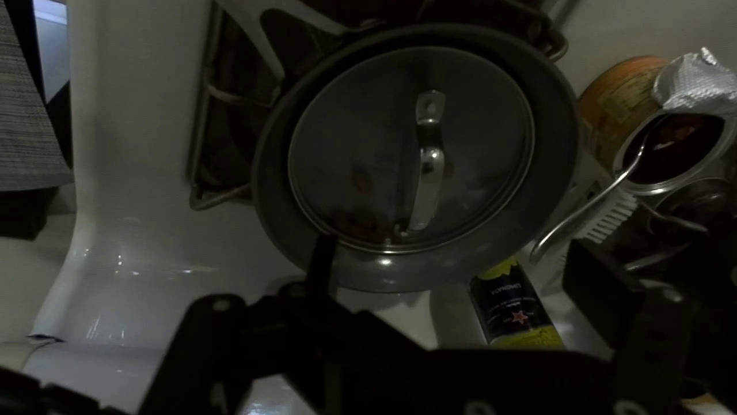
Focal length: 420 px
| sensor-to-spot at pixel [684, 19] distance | 29.8cm |
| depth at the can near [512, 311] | 38.1cm |
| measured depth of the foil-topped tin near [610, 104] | 29.6cm |
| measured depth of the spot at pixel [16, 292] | 56.9cm |
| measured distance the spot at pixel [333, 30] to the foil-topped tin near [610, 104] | 21.2cm |
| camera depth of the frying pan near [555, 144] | 26.6cm |
